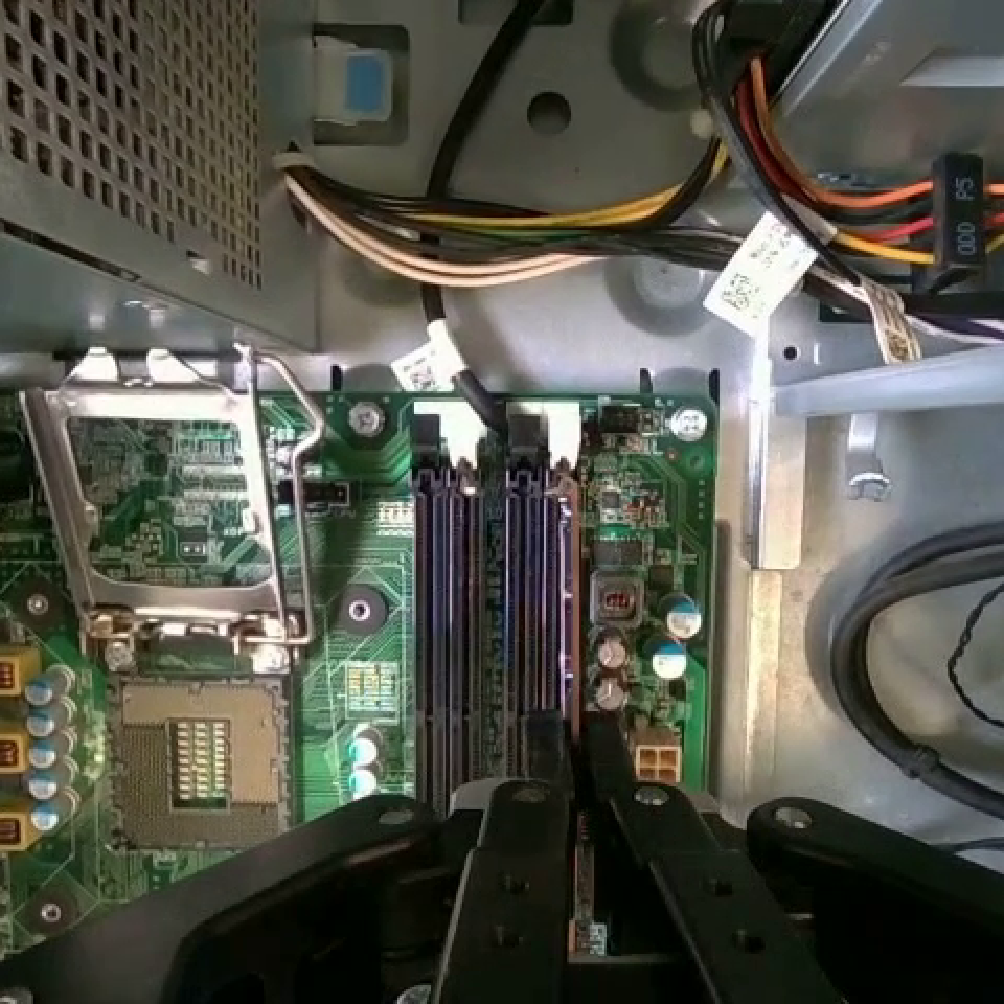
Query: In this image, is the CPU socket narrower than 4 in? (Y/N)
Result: Y.
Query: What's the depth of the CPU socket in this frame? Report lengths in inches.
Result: 7.5 in.
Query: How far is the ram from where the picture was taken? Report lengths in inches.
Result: 7.1 in.
